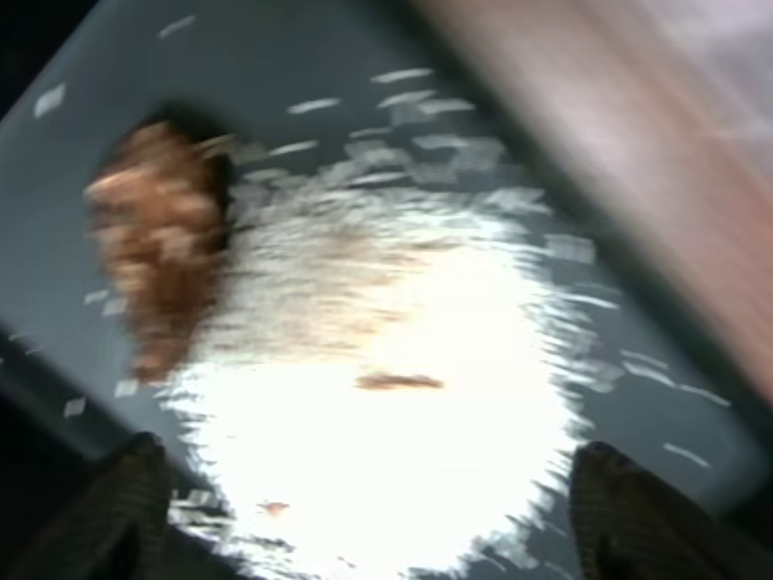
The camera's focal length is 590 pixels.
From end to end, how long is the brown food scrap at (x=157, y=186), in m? 0.061 m
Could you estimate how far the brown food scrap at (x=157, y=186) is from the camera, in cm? 15.3 cm
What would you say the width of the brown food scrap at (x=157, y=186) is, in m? 0.032 m
